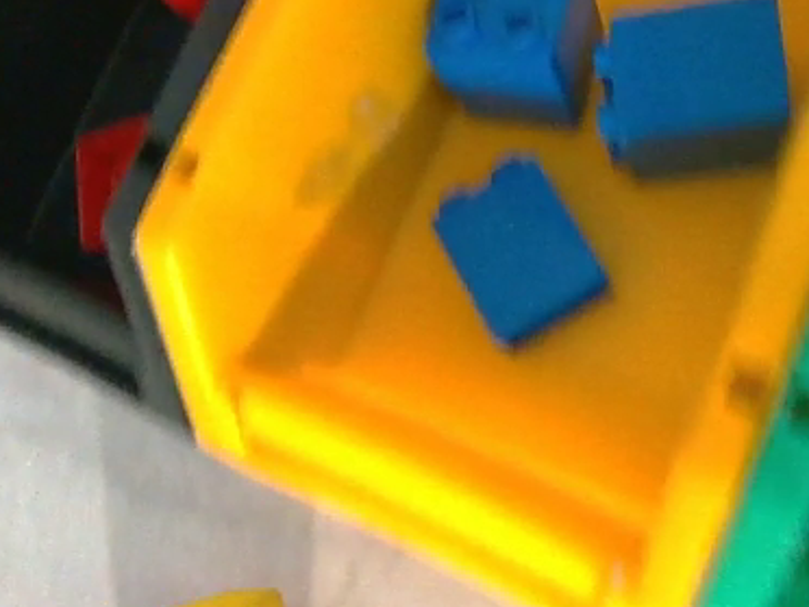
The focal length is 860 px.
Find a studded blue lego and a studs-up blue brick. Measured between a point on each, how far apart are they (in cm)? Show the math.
Studded blue lego: pixel (697, 81), depth: about 19.1 cm
Studs-up blue brick: pixel (512, 25), depth: about 19.6 cm
Offset in the image plane: about 4.4 cm
Depth offset = 19.6 - 19.1 = 0.5 cm
Total distance = sqrt(offset in the image plane^2 + depth offset^2) = sqrt(4.4^2 + 0.5^2) = 4.4 cm
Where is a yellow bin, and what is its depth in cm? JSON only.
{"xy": [453, 473], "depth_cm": 17.6}
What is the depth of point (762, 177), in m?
0.215
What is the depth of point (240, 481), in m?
0.238
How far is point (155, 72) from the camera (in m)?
0.271
